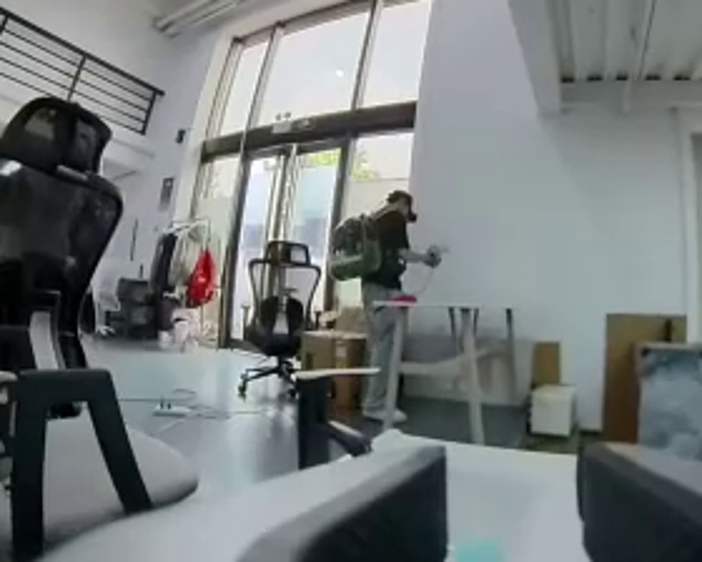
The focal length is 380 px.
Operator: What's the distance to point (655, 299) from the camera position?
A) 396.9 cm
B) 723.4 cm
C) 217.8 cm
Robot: C) 217.8 cm
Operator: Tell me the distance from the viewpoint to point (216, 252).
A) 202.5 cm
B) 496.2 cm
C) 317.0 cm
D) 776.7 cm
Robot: B) 496.2 cm
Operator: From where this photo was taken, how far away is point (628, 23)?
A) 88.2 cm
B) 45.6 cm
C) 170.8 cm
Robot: C) 170.8 cm
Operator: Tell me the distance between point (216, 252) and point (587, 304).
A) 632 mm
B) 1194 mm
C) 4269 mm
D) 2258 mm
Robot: C) 4269 mm
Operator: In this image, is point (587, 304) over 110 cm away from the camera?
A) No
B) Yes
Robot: B) Yes
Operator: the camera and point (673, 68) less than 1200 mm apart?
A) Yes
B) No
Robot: B) No
